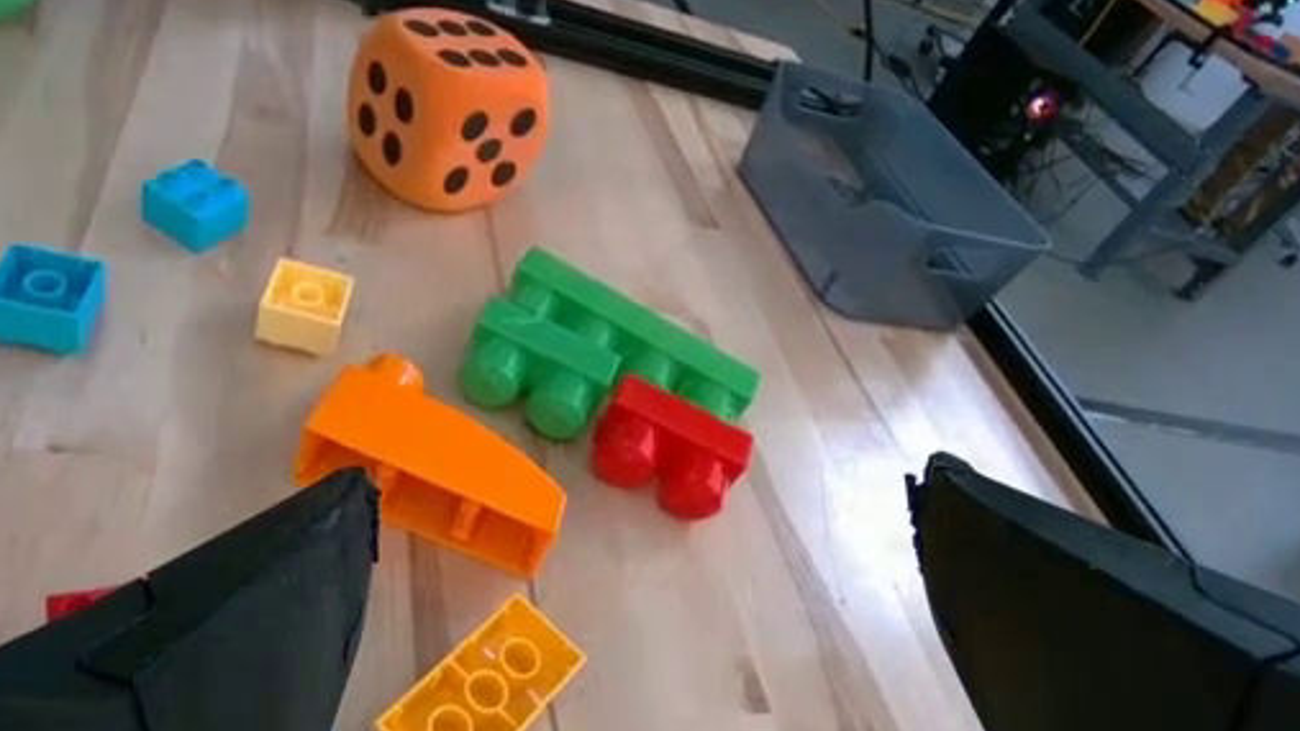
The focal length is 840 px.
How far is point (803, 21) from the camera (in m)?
3.98
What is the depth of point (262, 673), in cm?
7.5
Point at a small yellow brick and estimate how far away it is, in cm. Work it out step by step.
Position in the image: (298, 311)
Edges: (262, 296), (341, 317)
Size in pixels = √((341 − 262)² + (317 − 296)²) = 82 px
Real size ≈ 3.2 cm
Distance from the camera = focal length × real size ÷ size in pixels = 840 × 3.2 ÷ 82 = 32.8 cm
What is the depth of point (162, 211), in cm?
36.1
